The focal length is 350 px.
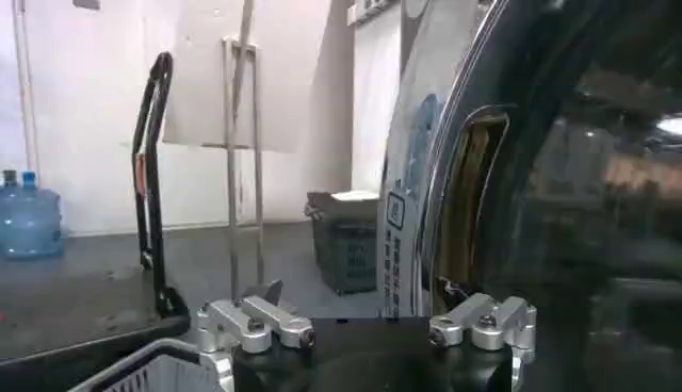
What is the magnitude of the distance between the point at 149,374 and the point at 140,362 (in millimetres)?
36

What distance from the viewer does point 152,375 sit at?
2.355 feet

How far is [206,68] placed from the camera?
1223 millimetres

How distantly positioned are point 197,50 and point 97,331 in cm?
90.2

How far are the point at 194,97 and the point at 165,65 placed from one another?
1.094ft

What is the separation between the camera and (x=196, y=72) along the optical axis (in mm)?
1206

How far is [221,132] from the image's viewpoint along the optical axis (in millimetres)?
1329

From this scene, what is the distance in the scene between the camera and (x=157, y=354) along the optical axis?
0.73 meters

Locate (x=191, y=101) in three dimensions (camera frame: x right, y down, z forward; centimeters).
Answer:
(-53.8, -35.3, 122.6)

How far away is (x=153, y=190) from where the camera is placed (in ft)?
2.93

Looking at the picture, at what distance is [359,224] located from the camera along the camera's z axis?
1578 mm

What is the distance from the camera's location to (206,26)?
3.874 feet

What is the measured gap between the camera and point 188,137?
49.69 inches

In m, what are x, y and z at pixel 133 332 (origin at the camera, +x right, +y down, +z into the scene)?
(-0.525, 0.322, 0.867)

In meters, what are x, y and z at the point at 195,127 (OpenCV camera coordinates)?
(-0.538, -0.271, 1.263)
